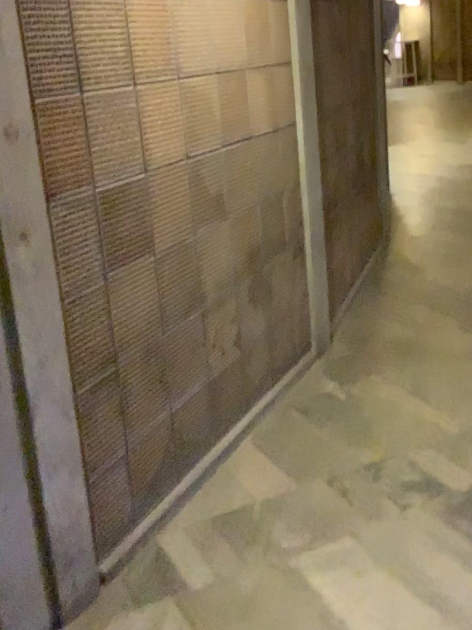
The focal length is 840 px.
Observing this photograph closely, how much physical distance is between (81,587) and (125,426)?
0.43 meters

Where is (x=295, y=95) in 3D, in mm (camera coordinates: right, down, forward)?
(247, -918, 3473)

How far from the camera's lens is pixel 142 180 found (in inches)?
96.5

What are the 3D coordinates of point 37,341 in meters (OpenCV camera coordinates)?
(-0.47, 0.06, 2.07)

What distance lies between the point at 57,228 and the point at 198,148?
760 millimetres

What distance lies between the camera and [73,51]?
2132mm

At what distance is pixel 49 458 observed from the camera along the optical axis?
7.03ft

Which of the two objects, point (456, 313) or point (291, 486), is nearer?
point (291, 486)

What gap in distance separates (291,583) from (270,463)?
2.25 feet

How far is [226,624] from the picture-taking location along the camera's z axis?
7.22ft

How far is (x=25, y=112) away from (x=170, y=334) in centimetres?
91

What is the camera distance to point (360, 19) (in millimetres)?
4761

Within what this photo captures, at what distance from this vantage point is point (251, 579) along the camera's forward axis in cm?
237

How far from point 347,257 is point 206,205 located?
1936mm

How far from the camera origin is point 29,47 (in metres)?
1.99

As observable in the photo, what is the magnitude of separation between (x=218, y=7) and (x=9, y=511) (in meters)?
1.76

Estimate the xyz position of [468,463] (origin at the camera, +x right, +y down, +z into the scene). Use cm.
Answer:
(78, 50, 285)

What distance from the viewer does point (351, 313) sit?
444cm

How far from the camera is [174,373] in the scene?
2.69m
